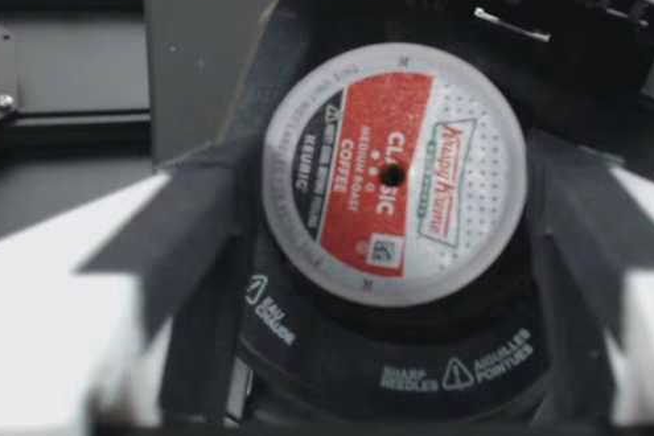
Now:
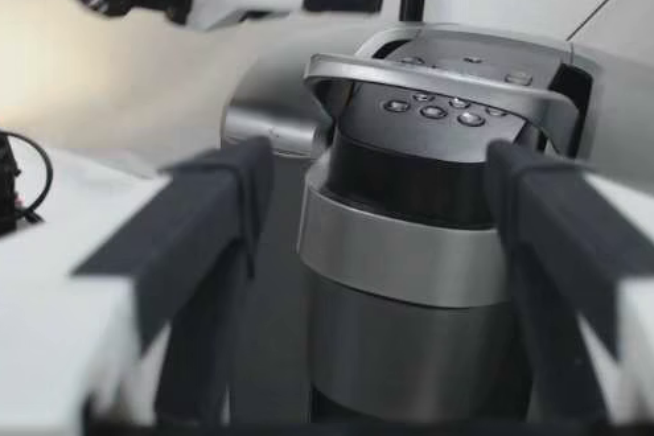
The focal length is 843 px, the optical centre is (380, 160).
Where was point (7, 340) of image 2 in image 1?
on the gripper
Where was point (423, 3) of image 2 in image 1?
out of view
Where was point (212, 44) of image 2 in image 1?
out of view
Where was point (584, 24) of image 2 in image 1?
out of view
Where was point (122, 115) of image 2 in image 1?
out of view
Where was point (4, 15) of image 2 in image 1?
out of view
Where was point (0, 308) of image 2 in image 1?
on the gripper
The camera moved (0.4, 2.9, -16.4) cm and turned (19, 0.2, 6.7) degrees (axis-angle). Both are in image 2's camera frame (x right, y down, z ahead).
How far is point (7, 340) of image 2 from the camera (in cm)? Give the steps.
Same point in image 1: it moves with the camera, so can't triangulate
Depth by eye: about 6.2 cm
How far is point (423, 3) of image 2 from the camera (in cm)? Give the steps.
Same point in image 1: out of view, so can't triangulate
Depth by eye: about 72.9 cm
